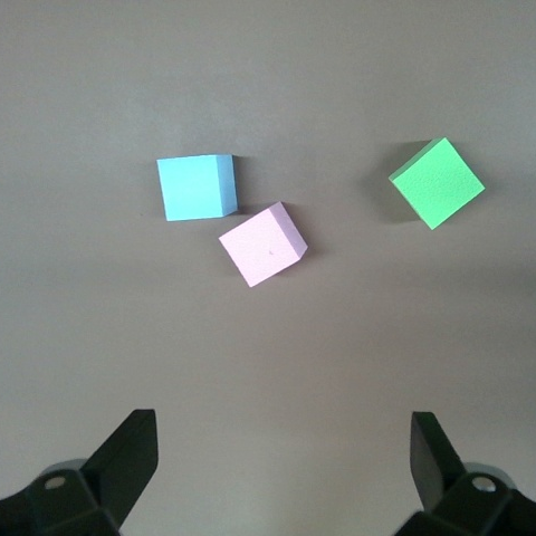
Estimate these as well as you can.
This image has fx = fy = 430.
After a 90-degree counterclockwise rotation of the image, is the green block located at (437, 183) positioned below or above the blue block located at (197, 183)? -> above
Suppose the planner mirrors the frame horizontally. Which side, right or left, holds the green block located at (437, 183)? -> left
